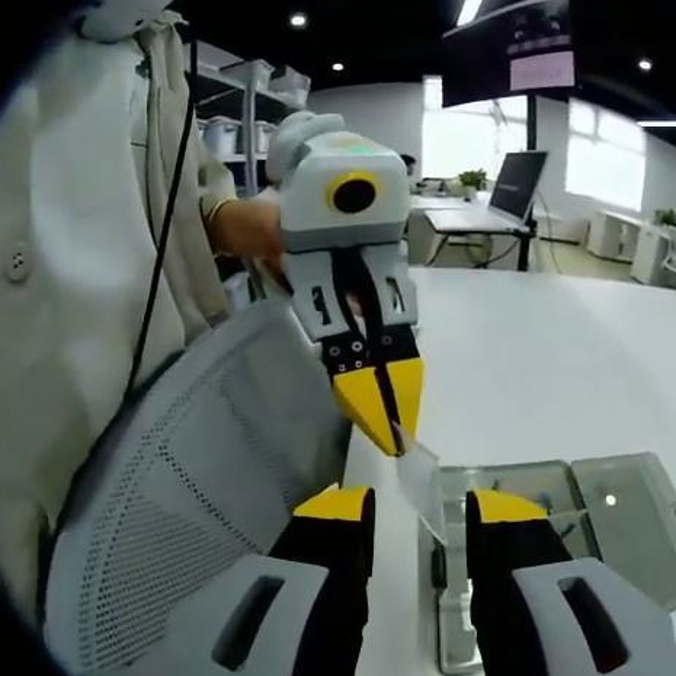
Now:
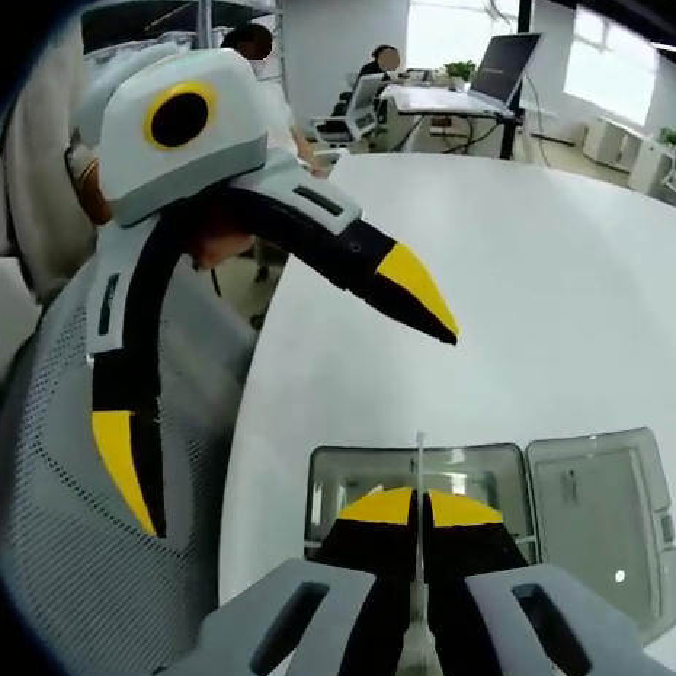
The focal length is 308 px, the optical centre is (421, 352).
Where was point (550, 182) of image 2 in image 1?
[561, 287]
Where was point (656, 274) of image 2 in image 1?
[653, 350]
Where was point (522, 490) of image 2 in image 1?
[569, 491]
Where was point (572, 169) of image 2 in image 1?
[579, 272]
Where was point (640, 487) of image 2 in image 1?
[652, 490]
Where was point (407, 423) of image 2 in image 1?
[480, 465]
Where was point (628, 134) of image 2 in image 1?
[627, 223]
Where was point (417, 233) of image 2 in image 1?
[466, 336]
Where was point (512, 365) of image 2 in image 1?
[548, 425]
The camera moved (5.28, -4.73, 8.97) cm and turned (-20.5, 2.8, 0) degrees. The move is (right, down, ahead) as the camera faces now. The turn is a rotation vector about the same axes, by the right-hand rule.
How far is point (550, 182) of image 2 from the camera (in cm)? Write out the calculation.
In image 1: (561, 287)
Lens distortion: too large to triangulate
Depth ≈ 52.0 cm
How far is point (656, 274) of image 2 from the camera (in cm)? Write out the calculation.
In image 1: (653, 350)
Lens distortion: too large to triangulate
Depth ≈ 36.0 cm
